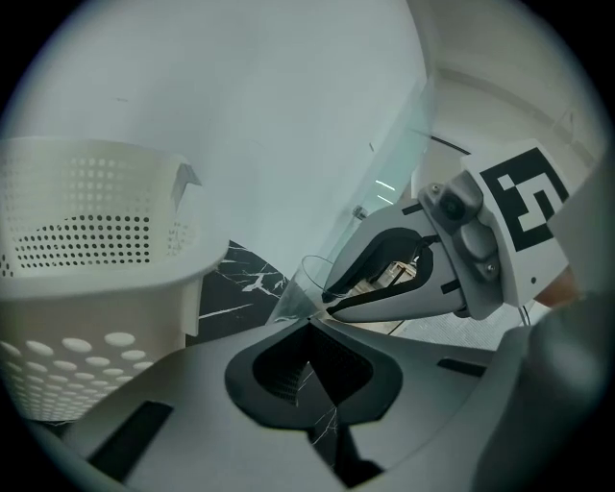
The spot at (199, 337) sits 0.168 meters from the camera.
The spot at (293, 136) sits 0.463 meters from the camera.
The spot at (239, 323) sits 0.231 meters from the camera.
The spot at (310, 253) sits 0.976 meters from the camera.
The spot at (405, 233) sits 0.102 meters from the camera.
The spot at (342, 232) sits 0.962 meters from the camera.
